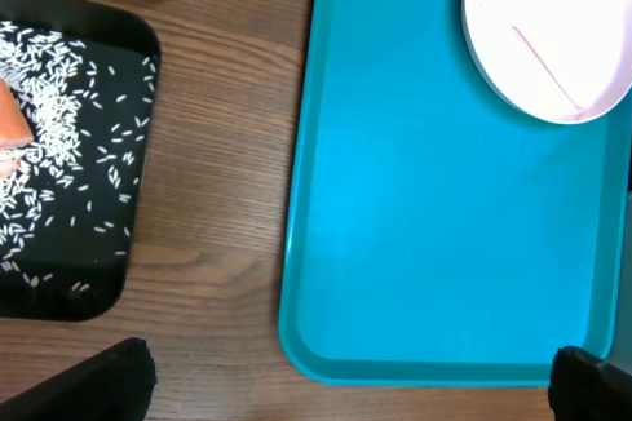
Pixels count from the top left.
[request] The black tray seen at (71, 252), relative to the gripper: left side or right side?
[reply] left
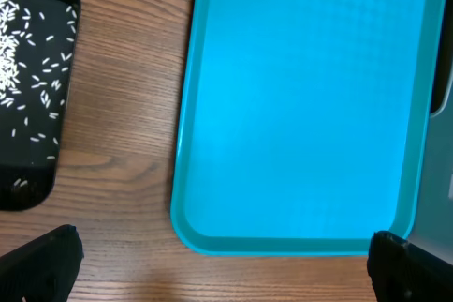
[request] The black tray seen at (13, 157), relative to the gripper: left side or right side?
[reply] left
